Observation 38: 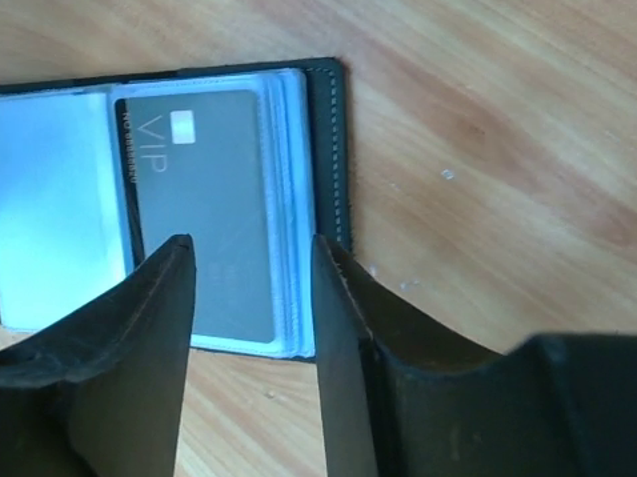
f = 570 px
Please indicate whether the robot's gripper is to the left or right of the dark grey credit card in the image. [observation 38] Right
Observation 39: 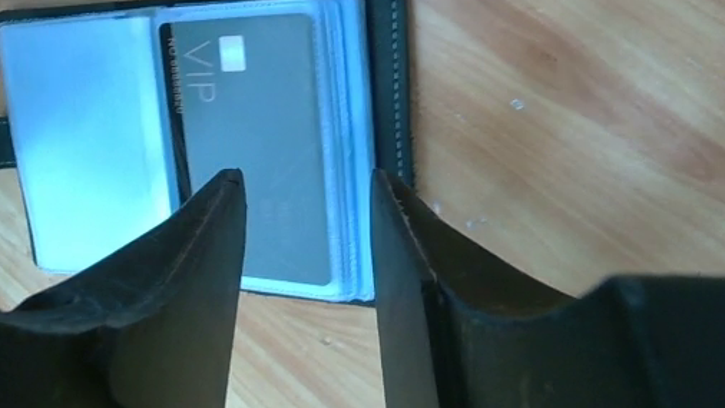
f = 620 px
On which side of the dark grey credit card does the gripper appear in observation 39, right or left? Right
